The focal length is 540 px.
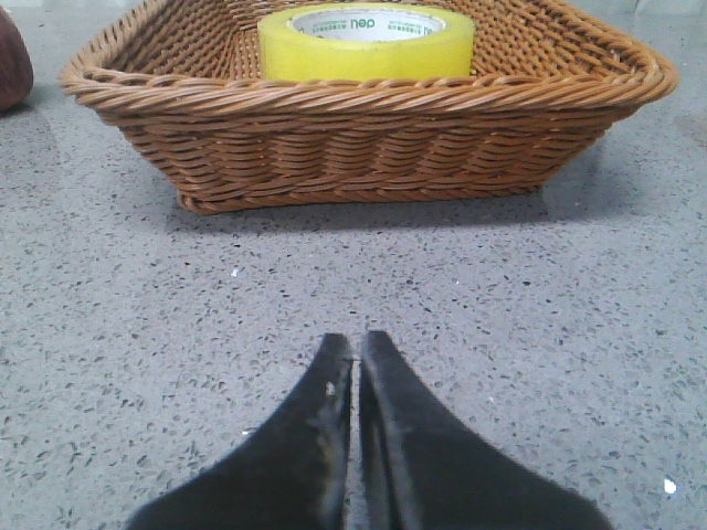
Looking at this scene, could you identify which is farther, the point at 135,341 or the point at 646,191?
the point at 646,191

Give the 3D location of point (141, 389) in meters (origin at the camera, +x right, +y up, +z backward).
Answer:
(-0.065, -0.045, -0.168)

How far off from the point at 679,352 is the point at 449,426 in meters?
0.142

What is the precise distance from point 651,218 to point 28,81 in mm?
366

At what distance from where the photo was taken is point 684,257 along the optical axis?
0.226m

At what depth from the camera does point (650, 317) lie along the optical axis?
0.196 m

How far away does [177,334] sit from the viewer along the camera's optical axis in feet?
0.615

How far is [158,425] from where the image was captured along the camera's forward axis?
0.515 ft

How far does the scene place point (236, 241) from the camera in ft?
0.766

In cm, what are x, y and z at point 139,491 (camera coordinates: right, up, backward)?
(-5.5, -6.4, -14.1)

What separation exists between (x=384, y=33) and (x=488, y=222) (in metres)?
0.140

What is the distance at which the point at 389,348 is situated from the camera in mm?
104

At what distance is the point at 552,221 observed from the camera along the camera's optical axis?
9.78 inches

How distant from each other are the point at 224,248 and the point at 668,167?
0.771 feet

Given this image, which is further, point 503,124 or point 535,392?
point 503,124

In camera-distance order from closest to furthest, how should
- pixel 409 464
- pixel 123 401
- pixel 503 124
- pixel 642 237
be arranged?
pixel 409 464
pixel 123 401
pixel 503 124
pixel 642 237

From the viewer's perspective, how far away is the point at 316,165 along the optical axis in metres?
0.229
